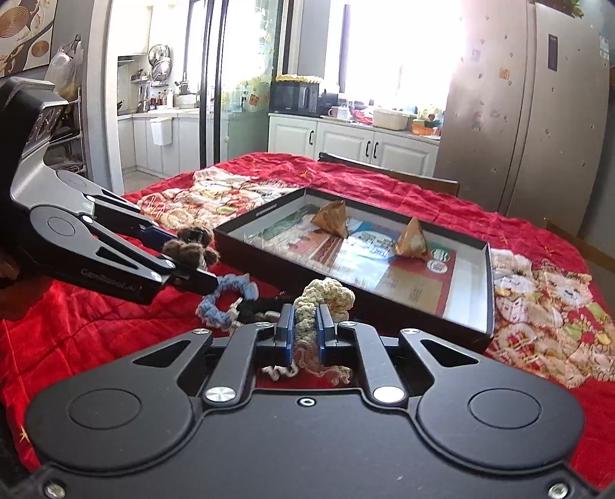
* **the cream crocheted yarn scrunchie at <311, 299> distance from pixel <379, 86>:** 2385 mm
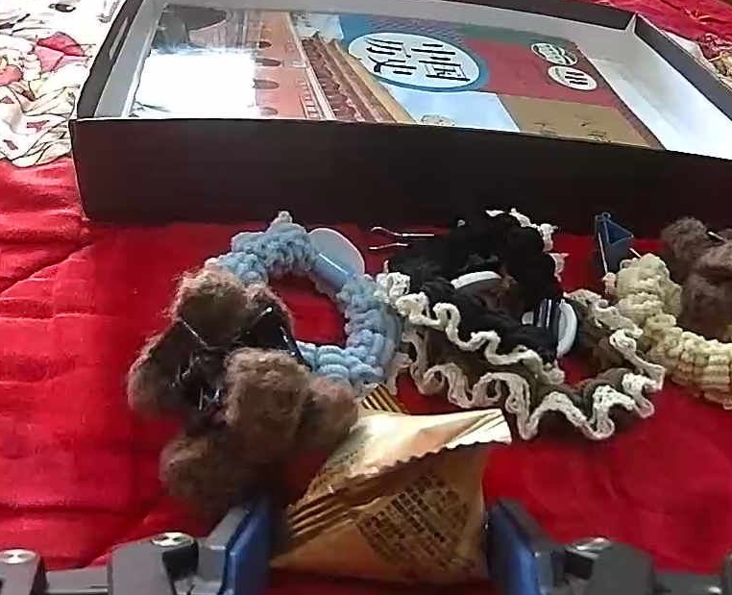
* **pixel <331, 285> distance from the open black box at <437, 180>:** 61 mm
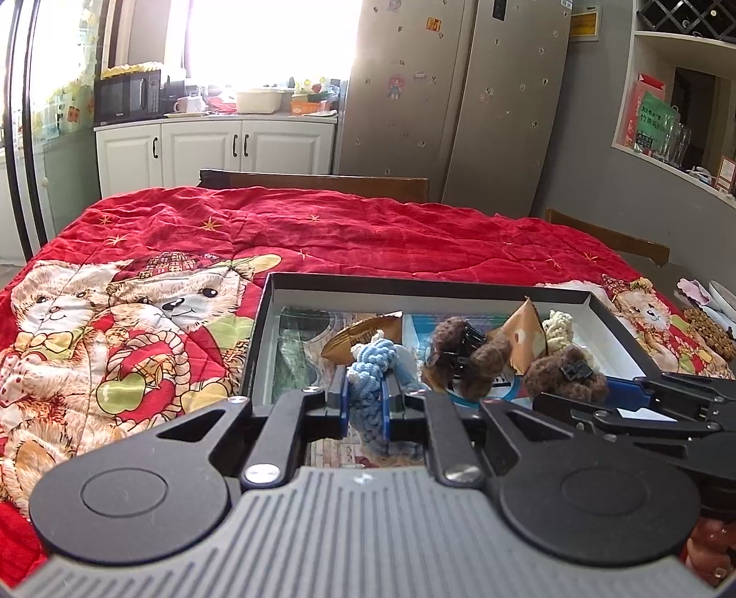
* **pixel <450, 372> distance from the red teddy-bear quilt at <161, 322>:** 223 mm
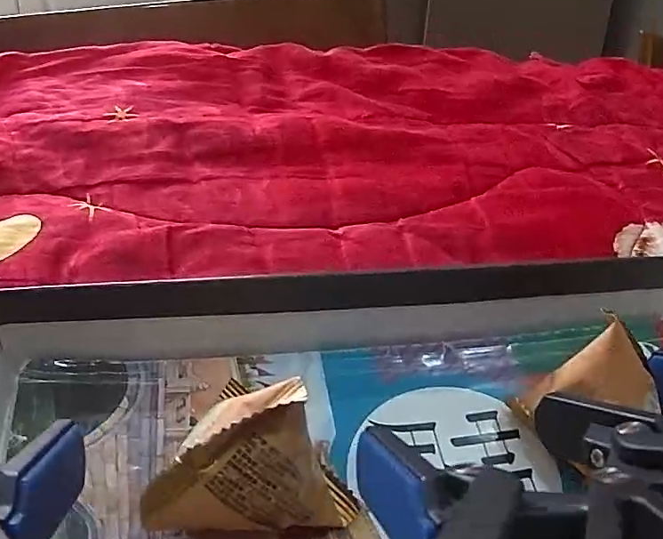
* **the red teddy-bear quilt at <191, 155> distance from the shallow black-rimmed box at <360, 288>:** 159 mm
